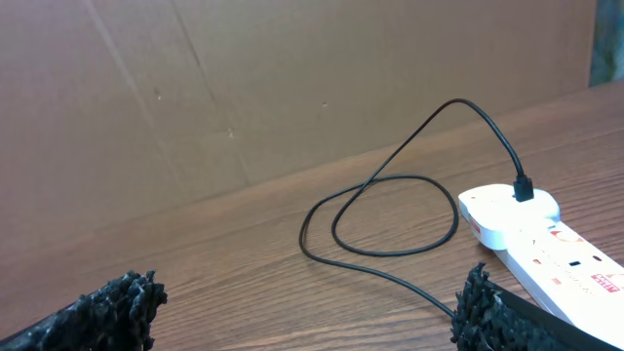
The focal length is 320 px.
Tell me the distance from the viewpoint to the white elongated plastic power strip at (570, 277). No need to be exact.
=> 24 cm.
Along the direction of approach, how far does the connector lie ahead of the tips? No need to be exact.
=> 18 cm.
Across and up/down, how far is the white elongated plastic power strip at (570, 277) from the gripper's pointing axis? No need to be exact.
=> 20 cm to the right; 10 cm down.
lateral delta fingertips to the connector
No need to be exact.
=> 19 cm to the right.
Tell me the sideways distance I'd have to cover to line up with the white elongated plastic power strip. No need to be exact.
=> 20 cm to the right.
